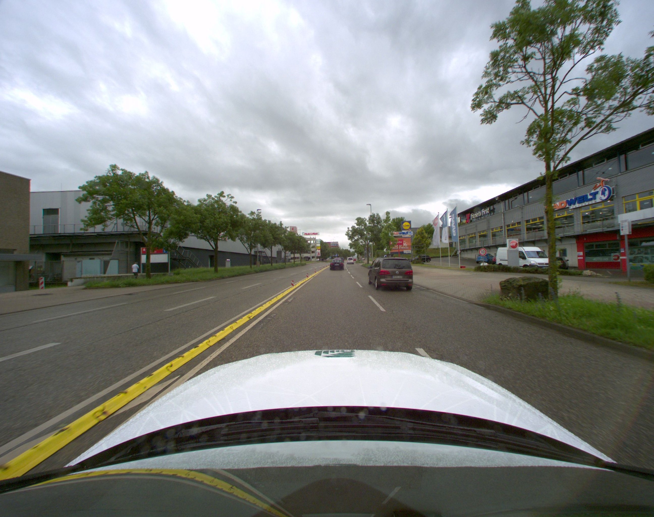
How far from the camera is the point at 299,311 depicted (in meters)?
6.90

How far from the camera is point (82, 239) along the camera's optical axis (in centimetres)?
3181

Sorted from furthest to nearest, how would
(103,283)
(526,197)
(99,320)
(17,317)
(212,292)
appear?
(526,197)
(103,283)
(212,292)
(17,317)
(99,320)

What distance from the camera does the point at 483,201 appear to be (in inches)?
1756

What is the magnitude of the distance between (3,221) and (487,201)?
63.0 m

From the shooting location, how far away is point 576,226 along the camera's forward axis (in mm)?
26485

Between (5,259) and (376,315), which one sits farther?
(5,259)

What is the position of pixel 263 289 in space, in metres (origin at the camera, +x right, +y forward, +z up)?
(-3.52, 12.71, -1.66)

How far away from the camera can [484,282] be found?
1238cm

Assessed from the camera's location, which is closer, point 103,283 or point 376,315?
point 376,315

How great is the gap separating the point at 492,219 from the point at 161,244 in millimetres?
49963

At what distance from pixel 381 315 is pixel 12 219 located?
110 ft

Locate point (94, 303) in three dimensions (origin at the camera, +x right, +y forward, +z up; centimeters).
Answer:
(-1048, 1084, -202)

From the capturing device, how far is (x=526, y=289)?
691 cm

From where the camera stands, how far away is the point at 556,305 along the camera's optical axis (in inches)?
220

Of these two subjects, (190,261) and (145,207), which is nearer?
(145,207)

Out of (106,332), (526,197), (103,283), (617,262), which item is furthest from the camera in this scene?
(526,197)

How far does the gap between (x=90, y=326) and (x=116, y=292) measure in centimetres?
1063

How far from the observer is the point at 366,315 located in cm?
639

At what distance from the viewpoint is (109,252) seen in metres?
29.2

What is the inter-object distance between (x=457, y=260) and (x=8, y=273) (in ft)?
187

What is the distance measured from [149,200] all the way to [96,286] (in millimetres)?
6774

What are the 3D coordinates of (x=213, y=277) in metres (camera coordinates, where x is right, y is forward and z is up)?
(-11.43, 23.59, -1.93)
